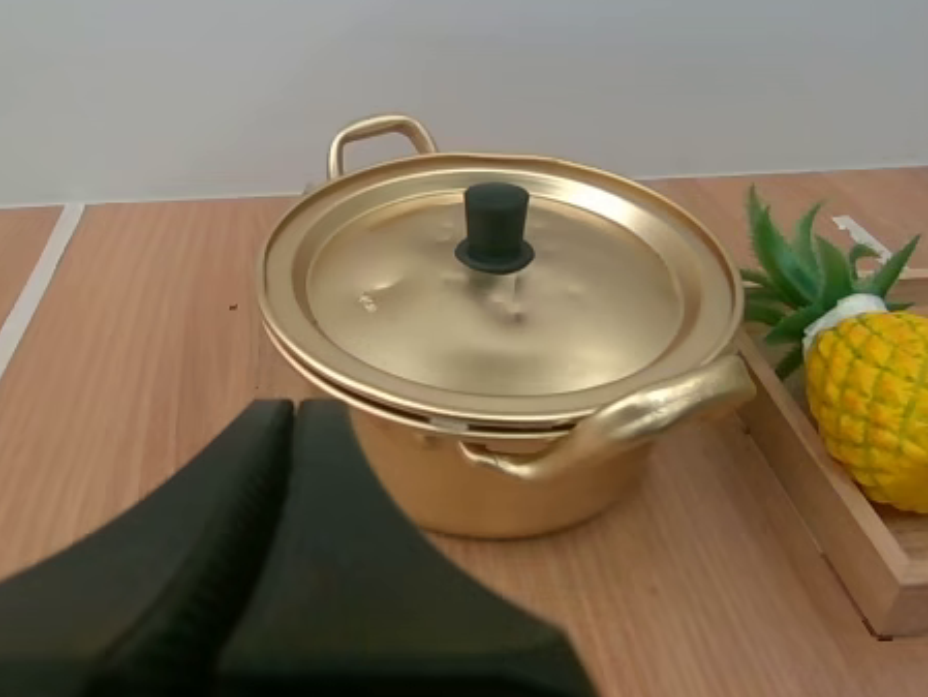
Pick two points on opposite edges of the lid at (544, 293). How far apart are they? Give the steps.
True size ≈ 16.5 cm
Opposite edges: (259, 273), (741, 307)
Size in pixels = √((741 − 259)² + (307 − 273)²) = 483 px
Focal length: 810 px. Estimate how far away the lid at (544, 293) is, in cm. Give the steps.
Distance from the camera = focal length × true size ÷ size in pixels = 810 × 16.5 ÷ 483 = 27.7 cm
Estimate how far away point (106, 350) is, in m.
0.369
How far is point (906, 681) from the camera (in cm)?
23.0
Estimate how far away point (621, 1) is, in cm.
45.1
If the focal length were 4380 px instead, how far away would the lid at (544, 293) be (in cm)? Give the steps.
Distance from the camera = focal length × true size ÷ size in pixels = 4380 × 16.5 ÷ 483 = 149.6 cm
